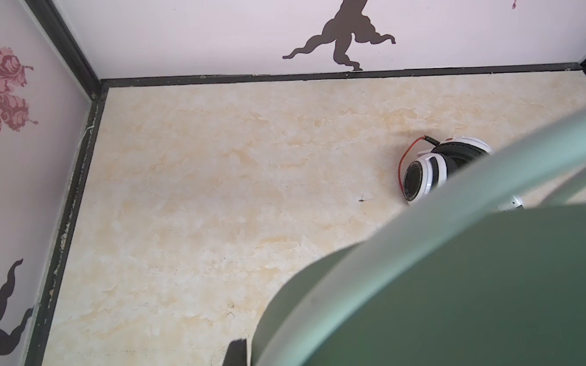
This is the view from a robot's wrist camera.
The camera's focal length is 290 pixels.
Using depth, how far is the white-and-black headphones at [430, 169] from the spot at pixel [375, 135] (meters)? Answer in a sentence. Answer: That's roughly 0.158 m.
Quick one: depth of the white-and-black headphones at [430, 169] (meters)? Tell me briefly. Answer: Roughly 0.513 m.
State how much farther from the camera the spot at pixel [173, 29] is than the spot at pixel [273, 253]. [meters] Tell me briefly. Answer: 0.082 m behind.
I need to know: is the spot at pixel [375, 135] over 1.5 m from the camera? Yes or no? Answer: No.
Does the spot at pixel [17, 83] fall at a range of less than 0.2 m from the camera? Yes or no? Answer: No.
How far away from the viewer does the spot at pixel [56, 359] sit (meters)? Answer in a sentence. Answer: The spot at pixel [56, 359] sits about 0.389 m away.
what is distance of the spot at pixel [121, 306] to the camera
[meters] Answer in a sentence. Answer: It's 0.435 m away.
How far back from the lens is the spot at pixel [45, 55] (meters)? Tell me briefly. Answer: Estimated at 0.505 m.
